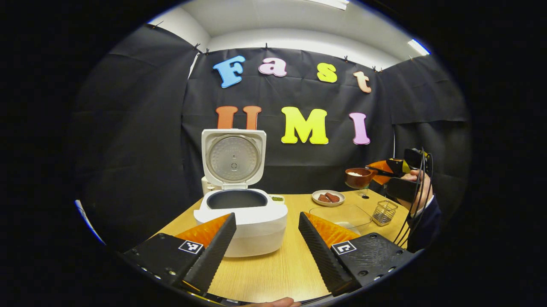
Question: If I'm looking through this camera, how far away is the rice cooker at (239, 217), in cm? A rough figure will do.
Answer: Approximately 24 cm.

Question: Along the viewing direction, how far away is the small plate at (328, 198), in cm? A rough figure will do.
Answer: The camera is 69 cm from the small plate at (328, 198).

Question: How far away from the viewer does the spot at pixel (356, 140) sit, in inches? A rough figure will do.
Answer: Roughly 34 in from the viewpoint.

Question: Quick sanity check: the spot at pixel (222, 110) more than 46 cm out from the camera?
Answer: yep

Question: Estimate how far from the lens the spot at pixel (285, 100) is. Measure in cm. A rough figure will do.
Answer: Roughly 87 cm from the viewpoint.

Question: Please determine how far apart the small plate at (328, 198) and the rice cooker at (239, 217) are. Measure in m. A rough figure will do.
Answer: Looks like 0.60 m.

